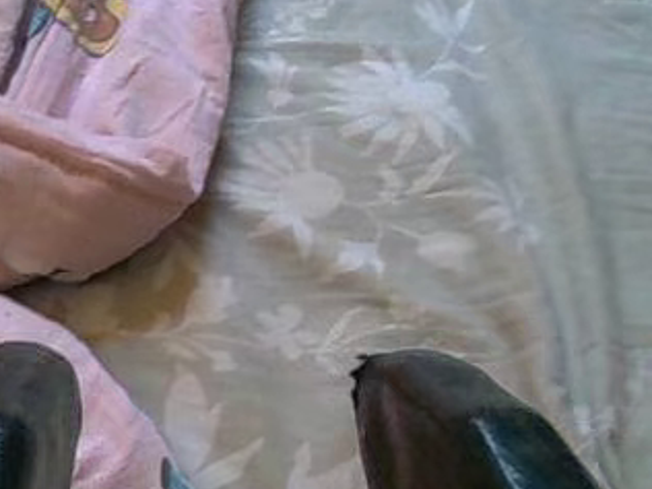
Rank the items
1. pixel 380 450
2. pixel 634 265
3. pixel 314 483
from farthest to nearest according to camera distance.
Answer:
pixel 634 265
pixel 314 483
pixel 380 450

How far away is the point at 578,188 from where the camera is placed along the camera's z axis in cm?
50.2

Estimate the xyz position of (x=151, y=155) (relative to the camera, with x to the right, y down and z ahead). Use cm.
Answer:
(-8.5, -4.3, 39.5)

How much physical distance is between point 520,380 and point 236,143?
0.661 ft

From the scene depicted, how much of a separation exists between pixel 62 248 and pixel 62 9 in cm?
18.7

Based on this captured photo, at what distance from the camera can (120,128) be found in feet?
1.364

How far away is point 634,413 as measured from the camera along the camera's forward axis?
0.412 m

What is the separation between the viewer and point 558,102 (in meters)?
0.548

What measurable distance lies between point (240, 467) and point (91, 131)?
0.610ft

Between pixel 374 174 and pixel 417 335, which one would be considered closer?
pixel 417 335

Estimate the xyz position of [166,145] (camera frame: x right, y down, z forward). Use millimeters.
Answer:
(-81, -49, 411)

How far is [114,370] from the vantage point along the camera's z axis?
0.372 meters

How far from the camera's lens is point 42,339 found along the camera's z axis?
341mm

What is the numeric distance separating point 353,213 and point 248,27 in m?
0.161

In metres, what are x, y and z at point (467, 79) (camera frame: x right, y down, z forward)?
(0.085, -0.102, 0.547)

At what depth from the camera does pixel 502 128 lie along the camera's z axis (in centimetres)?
52.3

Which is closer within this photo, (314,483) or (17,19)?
(314,483)

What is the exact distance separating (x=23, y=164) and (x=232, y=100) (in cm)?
16.7

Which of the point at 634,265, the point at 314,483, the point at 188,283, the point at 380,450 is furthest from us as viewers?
the point at 634,265

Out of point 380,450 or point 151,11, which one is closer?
point 380,450

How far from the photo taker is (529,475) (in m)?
0.069

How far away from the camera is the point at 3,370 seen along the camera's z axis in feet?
0.267

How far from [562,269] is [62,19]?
12.42 inches
